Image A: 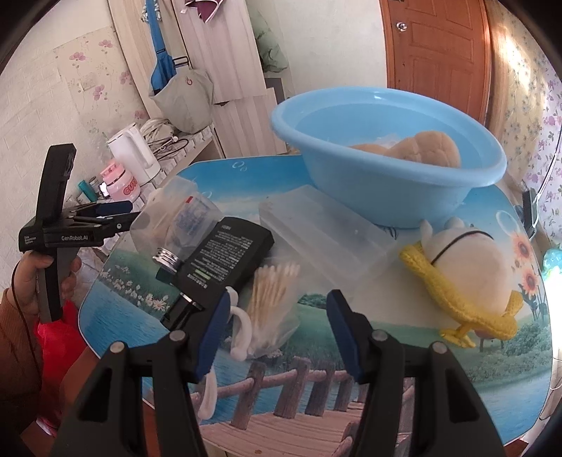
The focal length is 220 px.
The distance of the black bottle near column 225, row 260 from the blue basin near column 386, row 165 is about fourteen centimetres.
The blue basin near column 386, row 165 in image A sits eleven centimetres from the camera.
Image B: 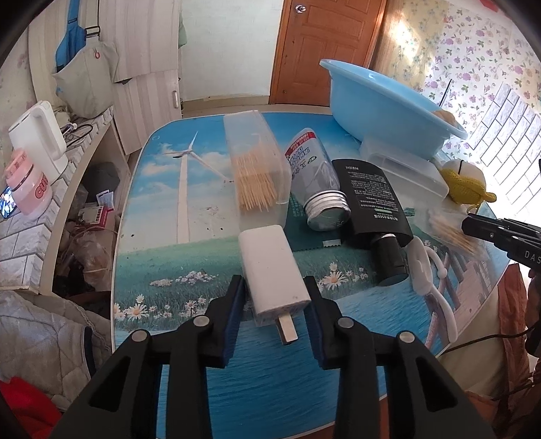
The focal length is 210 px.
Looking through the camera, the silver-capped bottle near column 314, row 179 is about fourteen centimetres away.
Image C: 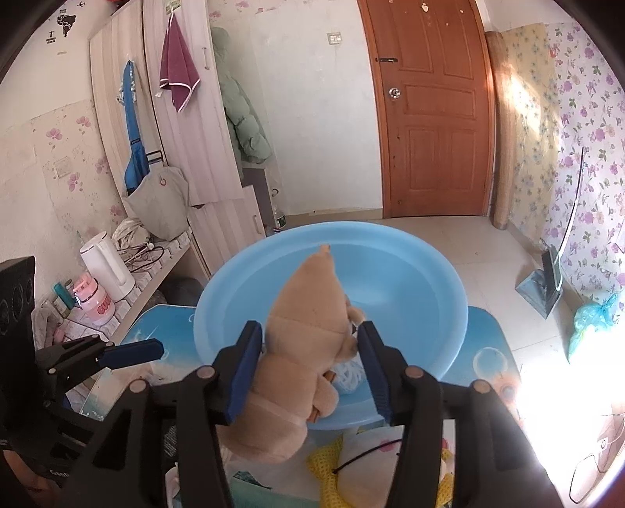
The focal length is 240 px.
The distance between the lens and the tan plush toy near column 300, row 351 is eleven centimetres.
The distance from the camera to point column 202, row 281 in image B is thirteen centimetres.
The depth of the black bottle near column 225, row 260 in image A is eighteen centimetres.
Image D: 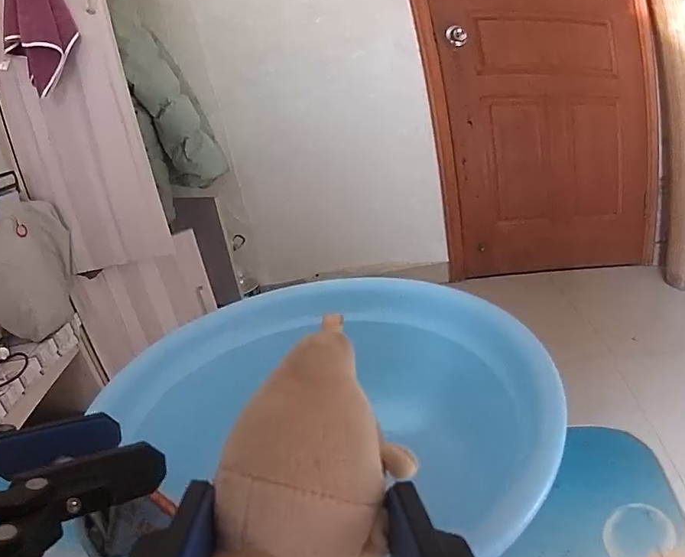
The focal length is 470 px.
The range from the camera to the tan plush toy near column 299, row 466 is ten centimetres.
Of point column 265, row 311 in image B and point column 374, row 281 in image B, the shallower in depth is point column 265, row 311 in image B.
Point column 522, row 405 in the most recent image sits twenty-one centimetres from the camera.
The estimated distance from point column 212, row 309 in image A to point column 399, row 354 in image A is eight centimetres.
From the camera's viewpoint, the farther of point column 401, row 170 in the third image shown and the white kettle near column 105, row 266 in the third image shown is point column 401, row 170 in the third image shown.
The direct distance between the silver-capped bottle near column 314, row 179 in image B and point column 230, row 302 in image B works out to ten centimetres.
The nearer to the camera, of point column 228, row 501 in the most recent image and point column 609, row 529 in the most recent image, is point column 228, row 501 in the most recent image.
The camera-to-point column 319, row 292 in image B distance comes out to nine centimetres.
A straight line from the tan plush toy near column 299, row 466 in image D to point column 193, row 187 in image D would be one hundred thirty-four centimetres long.
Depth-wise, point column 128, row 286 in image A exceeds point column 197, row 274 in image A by four centimetres.
